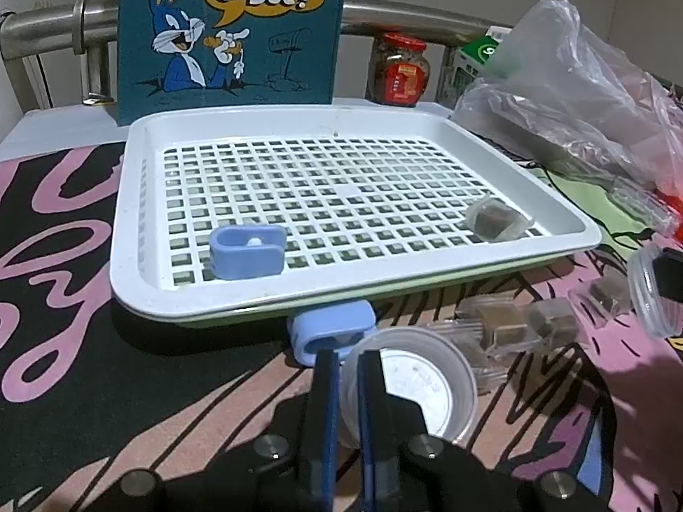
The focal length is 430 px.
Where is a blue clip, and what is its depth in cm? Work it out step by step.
Location: (247, 253)
Edge pixels: (209, 253), (285, 251)
Size in pixels = sqrt((285 - 209)^2 + (253 - 251)^2) = 76 px
True size: about 3.9 cm
Depth = focal length * true size / size in pixels = 430 * 3.9 / 76 = 22.1 cm
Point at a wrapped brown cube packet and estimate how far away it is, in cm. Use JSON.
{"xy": [494, 222], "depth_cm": 28.5}
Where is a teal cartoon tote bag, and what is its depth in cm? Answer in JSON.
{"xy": [235, 1], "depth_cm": 41.0}
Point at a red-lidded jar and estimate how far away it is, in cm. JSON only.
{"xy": [400, 68], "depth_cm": 55.9}
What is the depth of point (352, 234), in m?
0.271
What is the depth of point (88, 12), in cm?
39.8
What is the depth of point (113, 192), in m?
0.294
